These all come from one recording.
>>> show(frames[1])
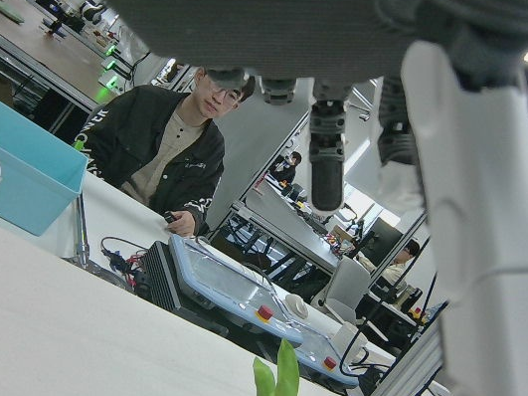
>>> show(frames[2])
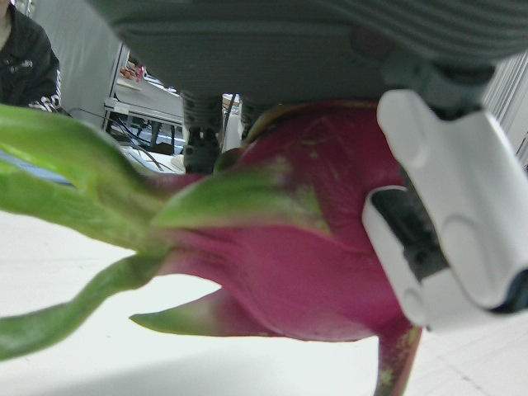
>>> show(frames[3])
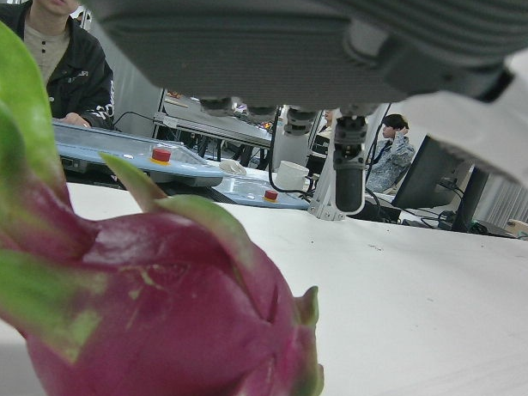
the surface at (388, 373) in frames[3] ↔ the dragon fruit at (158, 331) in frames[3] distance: 0.7 feet
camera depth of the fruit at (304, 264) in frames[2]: 0.4 feet
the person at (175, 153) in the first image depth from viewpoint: 5.5 feet
